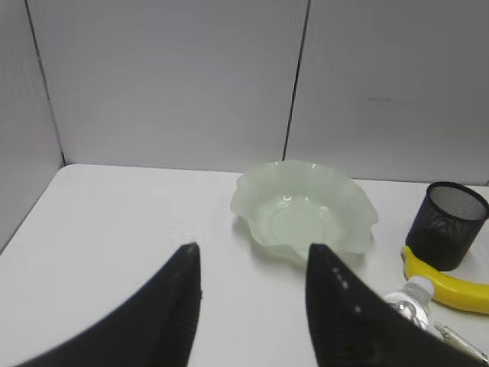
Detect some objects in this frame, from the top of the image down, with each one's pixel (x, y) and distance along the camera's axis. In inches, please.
light green bowl: [294, 205], 25.3 in
black mesh cup: [450, 216], 19.6 in
yellow banana: [454, 293], 18.9 in

